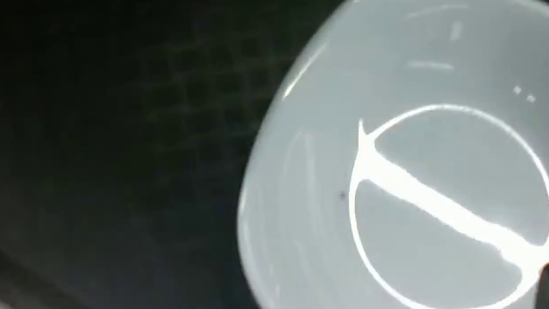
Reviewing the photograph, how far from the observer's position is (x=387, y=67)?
0.833 ft

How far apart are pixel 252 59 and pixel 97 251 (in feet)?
0.261

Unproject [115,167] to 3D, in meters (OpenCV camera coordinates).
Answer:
(-0.051, 0.004, 0.261)

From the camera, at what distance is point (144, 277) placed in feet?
0.832

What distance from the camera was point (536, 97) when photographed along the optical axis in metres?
0.258

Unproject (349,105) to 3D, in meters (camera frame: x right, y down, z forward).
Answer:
(0.023, -0.015, 0.252)

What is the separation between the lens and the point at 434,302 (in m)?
0.253

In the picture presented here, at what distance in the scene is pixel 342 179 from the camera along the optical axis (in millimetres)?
256

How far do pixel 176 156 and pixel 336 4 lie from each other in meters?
0.076

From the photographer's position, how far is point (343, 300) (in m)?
0.243

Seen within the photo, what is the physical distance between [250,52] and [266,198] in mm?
60

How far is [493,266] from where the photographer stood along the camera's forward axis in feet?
0.840

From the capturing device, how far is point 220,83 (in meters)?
0.269

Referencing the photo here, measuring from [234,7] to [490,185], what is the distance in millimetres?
104

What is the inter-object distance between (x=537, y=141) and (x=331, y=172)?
6.9 cm

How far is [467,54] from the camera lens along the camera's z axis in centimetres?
25.6

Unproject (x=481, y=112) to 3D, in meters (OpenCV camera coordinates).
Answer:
(0.068, -0.014, 0.263)
